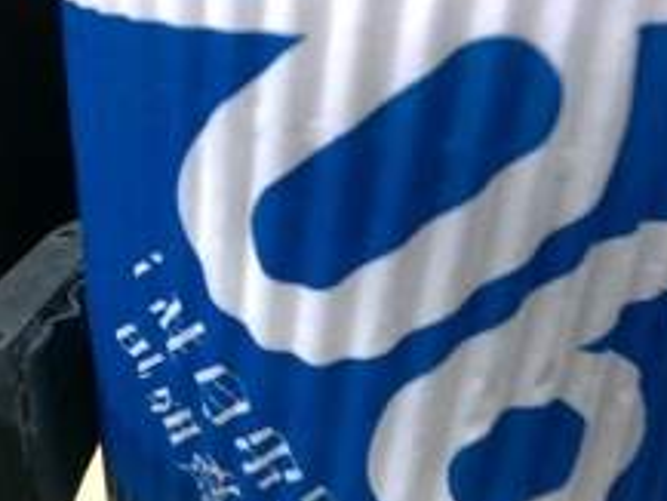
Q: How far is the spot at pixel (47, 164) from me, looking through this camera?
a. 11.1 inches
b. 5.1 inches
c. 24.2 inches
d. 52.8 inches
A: d. 52.8 inches
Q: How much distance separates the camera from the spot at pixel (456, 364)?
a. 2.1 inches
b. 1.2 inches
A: a. 2.1 inches
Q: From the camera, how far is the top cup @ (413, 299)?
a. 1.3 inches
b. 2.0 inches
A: b. 2.0 inches
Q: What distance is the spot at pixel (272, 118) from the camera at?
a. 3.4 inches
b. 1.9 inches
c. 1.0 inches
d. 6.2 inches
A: b. 1.9 inches
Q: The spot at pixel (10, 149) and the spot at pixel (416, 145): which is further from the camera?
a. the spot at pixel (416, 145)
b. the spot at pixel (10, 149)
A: b. the spot at pixel (10, 149)
